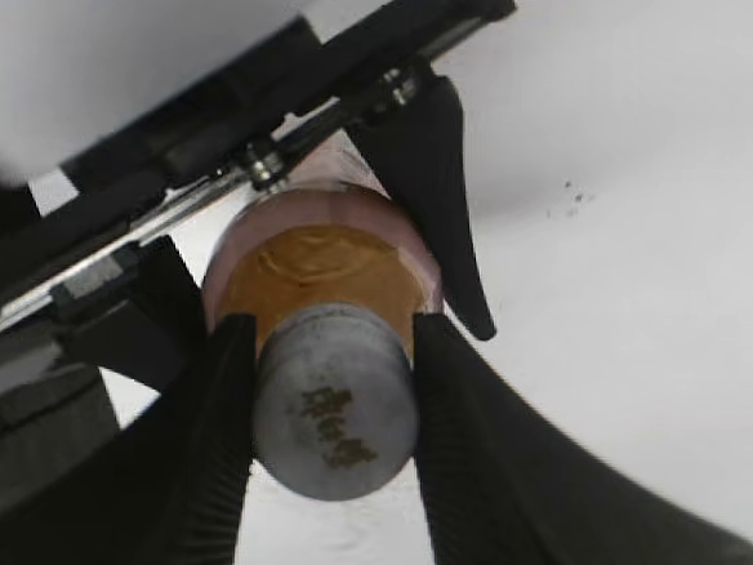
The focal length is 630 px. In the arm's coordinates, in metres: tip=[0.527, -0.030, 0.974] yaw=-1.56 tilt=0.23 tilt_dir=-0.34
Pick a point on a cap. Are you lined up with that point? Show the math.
Cap: at (330, 422)
Going straight down, the gripper lands at: (337, 364)
Error right in the picture ≈ -0.003 m
Error up in the picture ≈ 0.001 m
Picture right, in the arm's axes = (cos(yaw), sin(yaw)) = (cos(-1.56), sin(-1.56)) = (0.011, -1.000)
Picture up, in the arm's axes = (-sin(yaw), cos(yaw)) = (1.000, 0.011)
Move = error right × picture right + error up × picture up = -0.003 × (0.011, -1.000) + 0.001 × (1.000, 0.011) = (0.001, 0.003) m
Goal = tip + move = (0.527, -0.030) + (0.001, 0.003) = (0.528, -0.027) m
Length of the move = √(0.001² + 0.003²) = 0.003 m
Lined up (within 0.02 m)? 0.003 < 0.02, so yes
